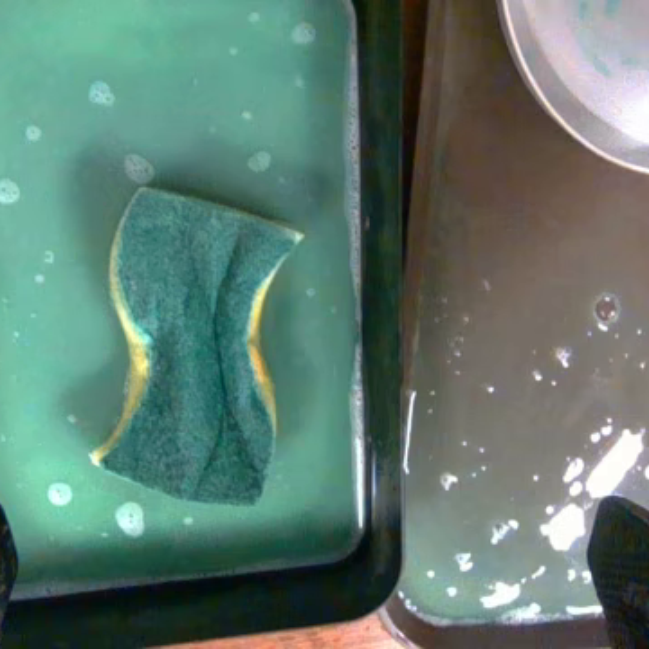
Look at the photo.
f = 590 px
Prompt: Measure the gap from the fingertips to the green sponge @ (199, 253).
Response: 6.3 inches

